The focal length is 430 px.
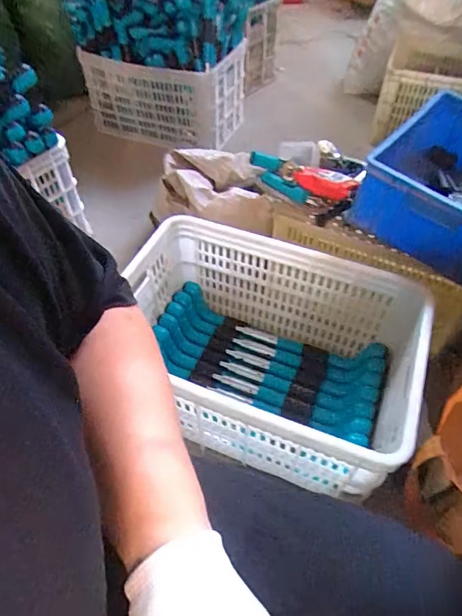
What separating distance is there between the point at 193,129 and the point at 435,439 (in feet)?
4.04

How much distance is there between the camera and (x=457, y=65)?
1.56m

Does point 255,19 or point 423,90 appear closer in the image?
point 255,19

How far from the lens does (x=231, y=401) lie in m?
0.62

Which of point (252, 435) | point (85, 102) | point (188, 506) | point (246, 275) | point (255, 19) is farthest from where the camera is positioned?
point (85, 102)

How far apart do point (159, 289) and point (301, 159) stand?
435 mm

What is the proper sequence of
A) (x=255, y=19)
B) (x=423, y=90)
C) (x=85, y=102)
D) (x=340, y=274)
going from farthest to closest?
1. (x=85, y=102)
2. (x=423, y=90)
3. (x=255, y=19)
4. (x=340, y=274)

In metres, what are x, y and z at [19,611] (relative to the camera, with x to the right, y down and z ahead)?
(-0.095, 0.137, 0.191)

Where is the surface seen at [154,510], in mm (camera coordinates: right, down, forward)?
(-42, 112, 236)

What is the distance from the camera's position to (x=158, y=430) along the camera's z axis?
26.7cm

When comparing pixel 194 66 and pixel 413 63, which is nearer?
pixel 194 66

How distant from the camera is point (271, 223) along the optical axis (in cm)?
97.1

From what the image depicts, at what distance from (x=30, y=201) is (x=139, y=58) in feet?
4.38

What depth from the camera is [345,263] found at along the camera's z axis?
0.79m

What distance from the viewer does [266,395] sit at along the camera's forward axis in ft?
2.92

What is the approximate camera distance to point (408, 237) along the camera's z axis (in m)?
0.82

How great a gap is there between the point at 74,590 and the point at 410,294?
73.3cm

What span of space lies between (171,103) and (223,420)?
1.11 meters

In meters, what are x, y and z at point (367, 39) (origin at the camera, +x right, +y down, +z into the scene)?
(0.498, -0.976, 1.548)

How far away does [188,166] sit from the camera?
1.04 meters

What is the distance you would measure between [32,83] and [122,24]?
1.459 ft

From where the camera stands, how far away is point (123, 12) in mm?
1265
